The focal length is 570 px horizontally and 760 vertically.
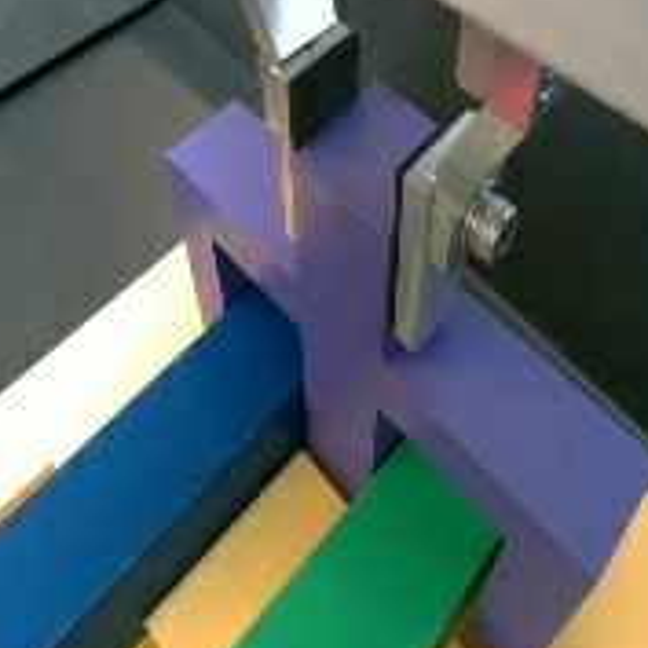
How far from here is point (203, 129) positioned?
0.20 metres

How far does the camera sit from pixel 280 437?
196mm

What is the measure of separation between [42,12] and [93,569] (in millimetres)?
358

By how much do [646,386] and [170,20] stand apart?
0.38m

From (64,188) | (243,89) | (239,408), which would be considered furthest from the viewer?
(243,89)

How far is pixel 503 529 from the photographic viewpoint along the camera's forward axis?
0.14m

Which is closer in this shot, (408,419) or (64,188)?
(408,419)

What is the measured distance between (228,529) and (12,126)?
0.31 meters

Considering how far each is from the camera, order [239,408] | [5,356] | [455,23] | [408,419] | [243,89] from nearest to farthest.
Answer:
1. [408,419]
2. [239,408]
3. [455,23]
4. [5,356]
5. [243,89]

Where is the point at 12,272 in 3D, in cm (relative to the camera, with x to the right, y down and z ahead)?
(-17.8, -2.2, 33.2)

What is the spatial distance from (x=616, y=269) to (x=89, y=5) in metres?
0.38

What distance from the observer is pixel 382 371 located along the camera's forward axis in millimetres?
150

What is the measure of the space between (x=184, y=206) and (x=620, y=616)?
0.578 feet

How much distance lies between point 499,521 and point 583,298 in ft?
0.54

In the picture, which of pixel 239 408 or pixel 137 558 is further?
pixel 239 408

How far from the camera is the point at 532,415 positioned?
0.14 m

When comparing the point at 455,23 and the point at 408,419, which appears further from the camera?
the point at 455,23

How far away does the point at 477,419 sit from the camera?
140 millimetres

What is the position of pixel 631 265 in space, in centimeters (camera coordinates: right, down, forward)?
(13.8, -2.0, 25.4)

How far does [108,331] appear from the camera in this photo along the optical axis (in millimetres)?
241

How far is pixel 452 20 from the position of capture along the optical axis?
0.28m

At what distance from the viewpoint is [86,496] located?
0.17 meters

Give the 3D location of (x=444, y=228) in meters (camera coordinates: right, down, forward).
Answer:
(0.024, -0.014, 0.115)
